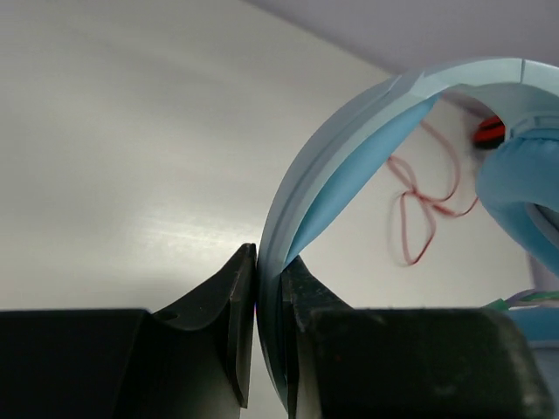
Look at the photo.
Question: Between the surface at (47, 186) and the surface at (488, 49), which is at greater depth? Answer in a sentence.
Answer: Between the surface at (47, 186) and the surface at (488, 49), the object deeper in the scene is the surface at (488, 49).

Question: How far away from the viewer does the padded cup sit? Answer in a sentence.
Answer: Relative to the camera, the padded cup sits at a depth of 0.144 m.

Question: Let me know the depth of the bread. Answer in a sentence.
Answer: I don't see the bread anywhere in the frame.

Question: What is the depth value of the surface at (155, 157)? Answer in a sentence.
Answer: The distance from the camera to the surface at (155, 157) comes out to 0.357 m.

